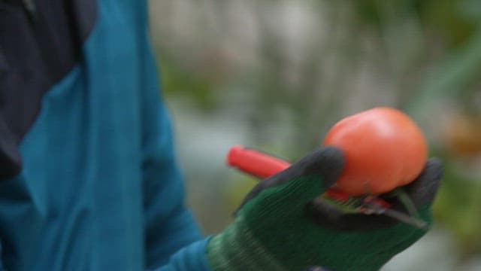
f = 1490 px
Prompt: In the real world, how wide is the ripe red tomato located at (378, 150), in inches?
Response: Just about 3.0 in.

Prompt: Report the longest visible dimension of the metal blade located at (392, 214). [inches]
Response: Roughly 2.1 in at its longest.

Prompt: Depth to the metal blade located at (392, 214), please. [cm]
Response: 113.1 cm, roughly.

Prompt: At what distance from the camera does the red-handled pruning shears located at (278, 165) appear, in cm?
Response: Maybe 117.7 cm.

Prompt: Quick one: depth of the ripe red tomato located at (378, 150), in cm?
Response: The camera is 111.0 cm from the ripe red tomato located at (378, 150).

